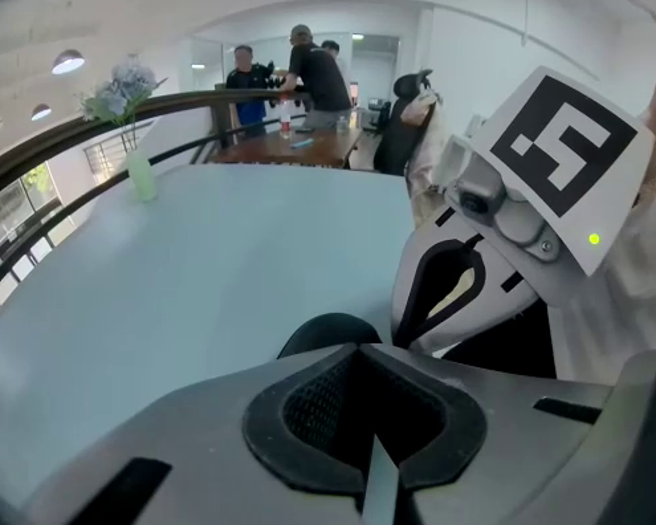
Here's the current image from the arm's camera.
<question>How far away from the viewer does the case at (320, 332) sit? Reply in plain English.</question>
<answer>The case at (320, 332) is at a depth of 137 millimeters.</answer>
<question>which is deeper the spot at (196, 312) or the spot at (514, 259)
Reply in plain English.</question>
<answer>Between the spot at (196, 312) and the spot at (514, 259), the object deeper in the scene is the spot at (196, 312).</answer>
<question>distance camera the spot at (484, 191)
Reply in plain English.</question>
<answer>The estimated depth of the spot at (484, 191) from the camera is 78 millimeters.</answer>
